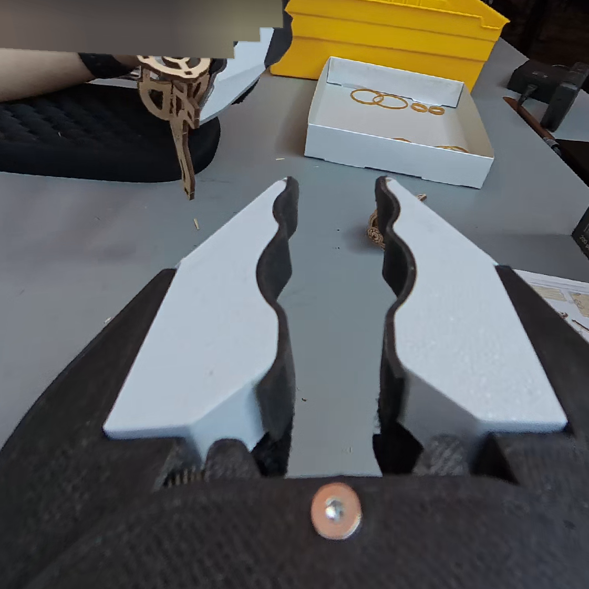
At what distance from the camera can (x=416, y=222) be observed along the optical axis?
0.104m

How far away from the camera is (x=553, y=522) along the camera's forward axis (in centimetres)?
5.2

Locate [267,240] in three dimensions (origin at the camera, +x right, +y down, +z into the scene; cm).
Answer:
(-0.5, -1.5, 10.3)

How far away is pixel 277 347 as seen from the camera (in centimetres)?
7.9

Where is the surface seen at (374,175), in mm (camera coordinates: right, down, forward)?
(75, -111, 363)

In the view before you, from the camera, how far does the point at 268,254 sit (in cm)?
9.9

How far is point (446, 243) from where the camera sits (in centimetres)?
9.7

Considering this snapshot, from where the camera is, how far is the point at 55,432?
7.2 centimetres

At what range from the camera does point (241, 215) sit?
0.112m

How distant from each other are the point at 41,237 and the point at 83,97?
15.7 cm

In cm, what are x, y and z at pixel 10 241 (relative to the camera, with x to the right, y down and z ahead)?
(-16.9, -3.8, 27.8)

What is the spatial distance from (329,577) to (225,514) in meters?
0.014

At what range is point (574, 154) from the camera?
42.7 cm

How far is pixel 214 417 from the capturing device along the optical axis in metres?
0.071

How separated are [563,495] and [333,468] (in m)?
0.158
